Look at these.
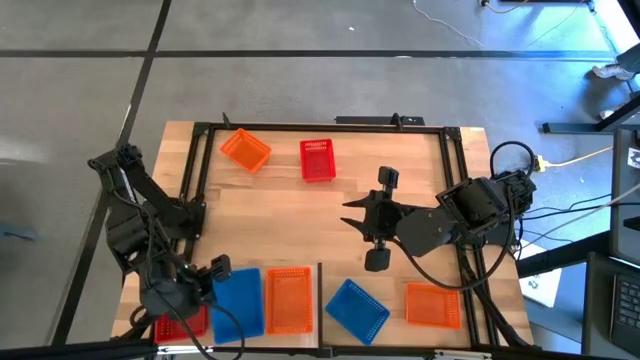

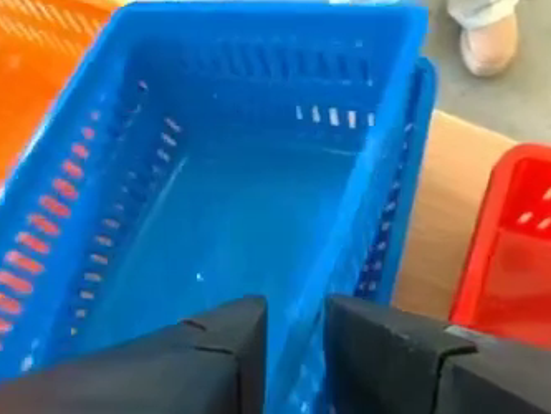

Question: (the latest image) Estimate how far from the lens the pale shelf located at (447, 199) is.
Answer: 23.7cm

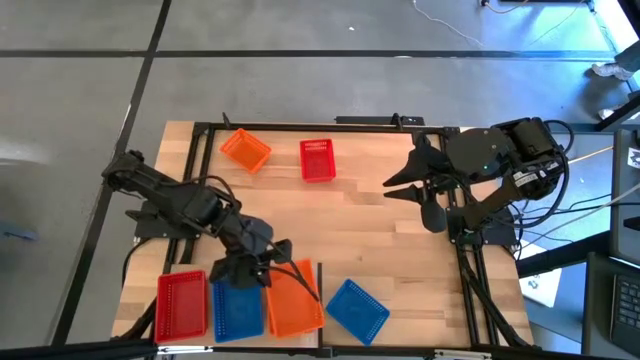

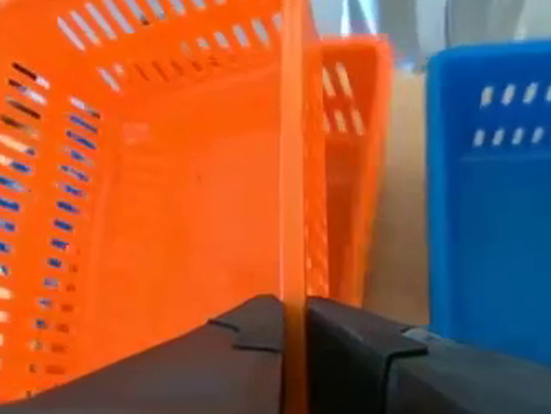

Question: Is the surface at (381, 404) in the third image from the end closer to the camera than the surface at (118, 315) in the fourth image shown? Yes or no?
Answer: yes

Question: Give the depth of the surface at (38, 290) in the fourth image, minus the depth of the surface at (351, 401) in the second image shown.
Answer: 11.1cm

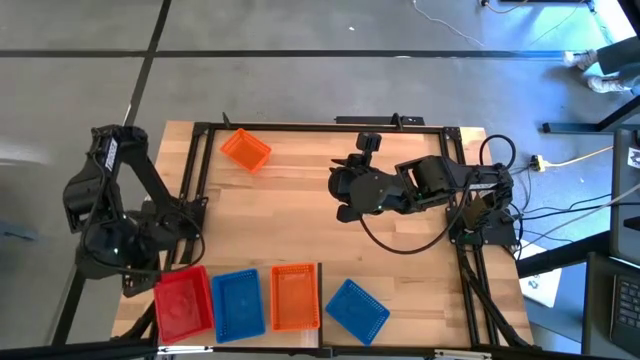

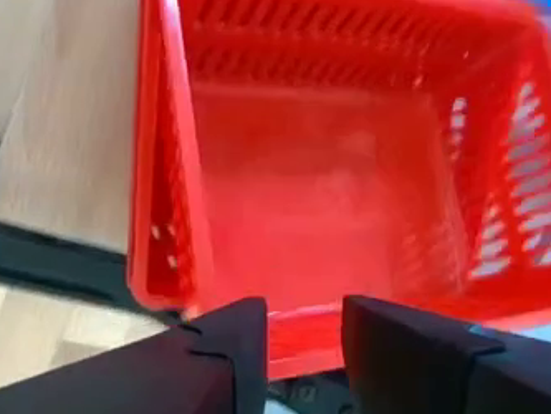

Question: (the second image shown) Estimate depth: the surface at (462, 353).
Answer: 6.5cm

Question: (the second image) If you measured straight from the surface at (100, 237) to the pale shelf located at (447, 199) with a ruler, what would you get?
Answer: 14.7cm

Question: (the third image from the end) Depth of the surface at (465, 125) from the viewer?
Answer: 22.3cm

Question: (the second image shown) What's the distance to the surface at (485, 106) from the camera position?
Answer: 117.6cm

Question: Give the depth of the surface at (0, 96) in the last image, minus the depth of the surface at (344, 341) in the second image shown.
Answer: 22.8cm

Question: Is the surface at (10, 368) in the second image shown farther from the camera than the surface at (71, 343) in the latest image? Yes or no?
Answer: no

